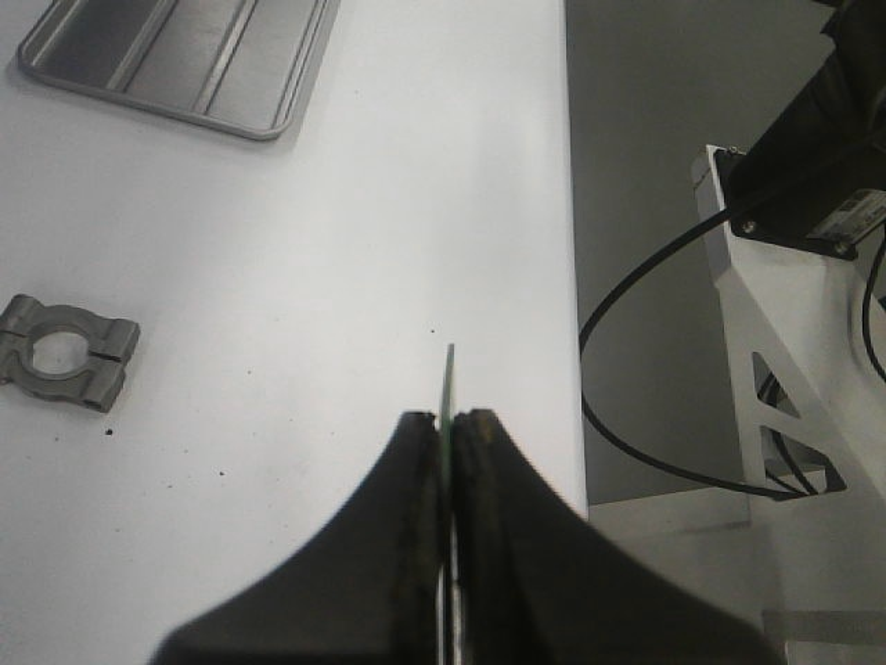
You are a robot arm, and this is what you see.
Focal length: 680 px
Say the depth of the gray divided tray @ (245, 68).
41.9 cm
